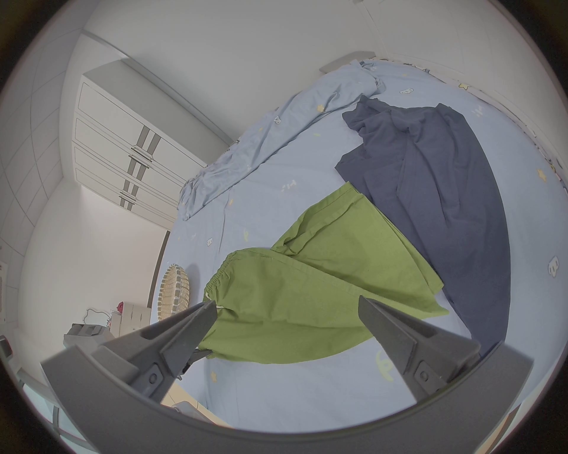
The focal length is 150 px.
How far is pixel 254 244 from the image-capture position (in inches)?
16.81

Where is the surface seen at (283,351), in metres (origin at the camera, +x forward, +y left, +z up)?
(0.231, -0.001, -0.225)

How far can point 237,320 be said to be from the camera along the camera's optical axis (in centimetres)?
32.2

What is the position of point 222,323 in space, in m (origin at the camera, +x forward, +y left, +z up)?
(0.319, 0.146, -0.234)

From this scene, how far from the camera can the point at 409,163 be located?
9.37 inches

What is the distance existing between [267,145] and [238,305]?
0.587m

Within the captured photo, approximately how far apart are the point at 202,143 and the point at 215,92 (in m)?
0.513

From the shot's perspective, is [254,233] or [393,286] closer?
[393,286]

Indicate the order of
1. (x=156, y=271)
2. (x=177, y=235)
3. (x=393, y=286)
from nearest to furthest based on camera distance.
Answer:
(x=393, y=286), (x=177, y=235), (x=156, y=271)

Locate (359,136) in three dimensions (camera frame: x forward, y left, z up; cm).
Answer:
(36.3, -21.3, 25.3)

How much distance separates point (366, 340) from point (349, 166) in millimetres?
352

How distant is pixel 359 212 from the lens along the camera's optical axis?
272 mm

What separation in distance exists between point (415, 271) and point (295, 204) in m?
0.302

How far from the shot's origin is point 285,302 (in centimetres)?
28.1

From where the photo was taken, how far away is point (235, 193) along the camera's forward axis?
2.122 feet

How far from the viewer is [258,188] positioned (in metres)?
0.543

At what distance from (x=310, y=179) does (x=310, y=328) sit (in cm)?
35.2

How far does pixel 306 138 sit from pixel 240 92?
3.927ft

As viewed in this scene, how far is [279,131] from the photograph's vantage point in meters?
0.567

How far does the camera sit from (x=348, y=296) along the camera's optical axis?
0.714ft

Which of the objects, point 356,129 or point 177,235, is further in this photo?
point 177,235

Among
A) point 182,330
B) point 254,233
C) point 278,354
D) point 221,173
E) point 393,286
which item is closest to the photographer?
point 182,330

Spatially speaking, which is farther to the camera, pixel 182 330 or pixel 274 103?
pixel 274 103
